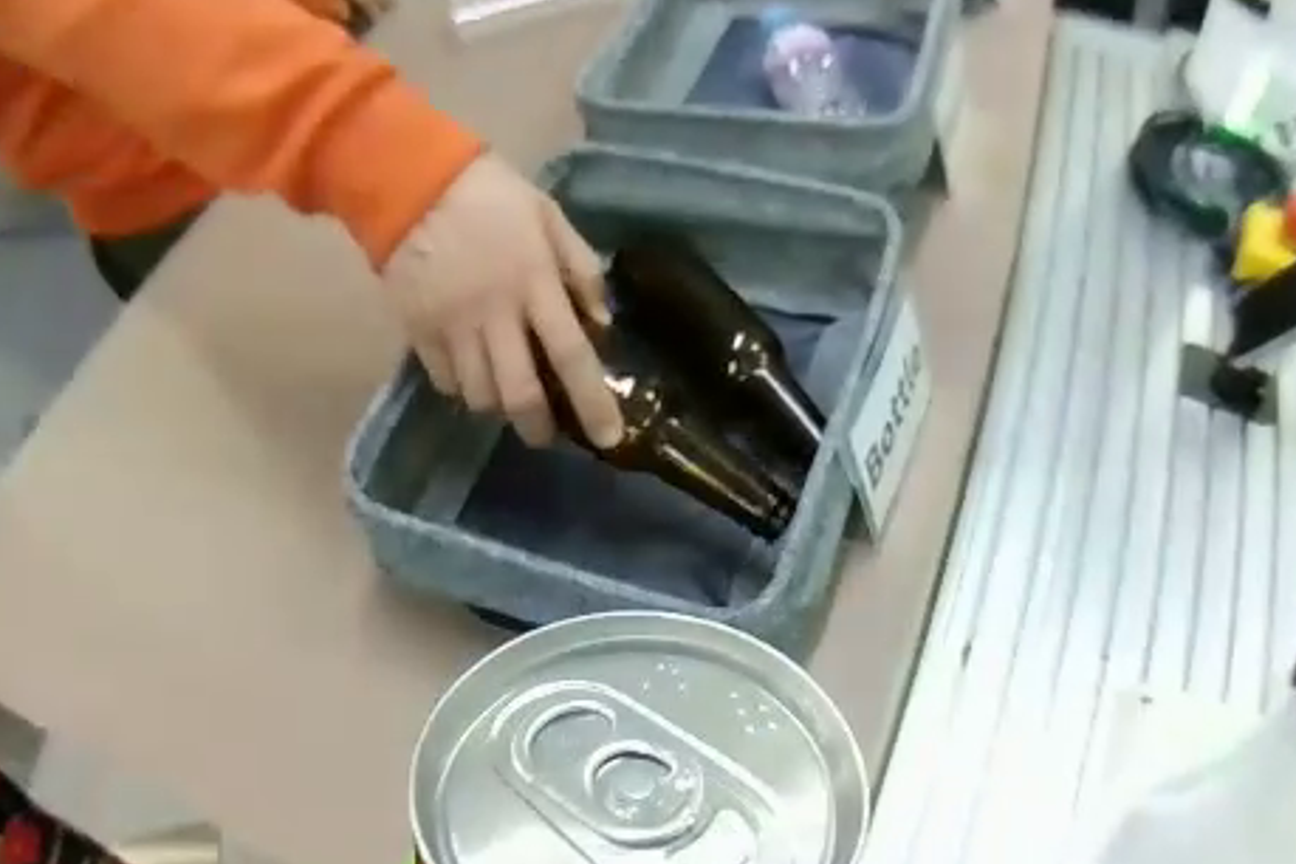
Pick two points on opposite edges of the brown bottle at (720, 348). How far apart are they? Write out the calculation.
Actual span ~ 5.2 cm
Edges: (689, 380), (755, 314)
Span in pixels = sqrt((755 - 689)**2 + (380 - 314)**2) = 93 px
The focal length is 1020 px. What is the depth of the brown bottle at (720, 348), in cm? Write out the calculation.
Depth = focal length * actual span / span in pixels = 1020 * 5.2 / 93 = 57.0 cm
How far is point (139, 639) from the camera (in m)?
0.561
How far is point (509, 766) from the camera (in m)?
0.115
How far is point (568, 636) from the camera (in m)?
0.124
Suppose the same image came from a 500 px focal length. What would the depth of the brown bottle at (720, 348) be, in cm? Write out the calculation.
Depth = focal length * actual span / span in pixels = 500 * 5.2 / 93 = 28.0 cm
